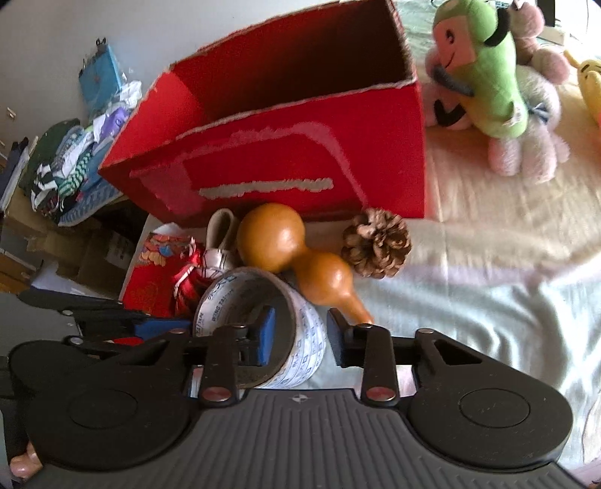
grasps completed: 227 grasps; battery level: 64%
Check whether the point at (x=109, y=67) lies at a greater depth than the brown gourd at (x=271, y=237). yes
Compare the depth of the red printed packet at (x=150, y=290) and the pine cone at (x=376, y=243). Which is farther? red printed packet
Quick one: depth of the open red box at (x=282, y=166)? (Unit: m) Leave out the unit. 0.185
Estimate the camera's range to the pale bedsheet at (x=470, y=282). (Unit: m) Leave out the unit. 0.181
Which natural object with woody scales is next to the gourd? A brown pine cone is next to the gourd.
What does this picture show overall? A robot gripper is in front of a patterned roll, a gourd, a pine cone and an open red box on a pale cloth, with plush toys nearby and a pile of clothes in the background.
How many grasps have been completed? 227 grasps have been completed.
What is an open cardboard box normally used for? It is normally used for storing or carrying things.
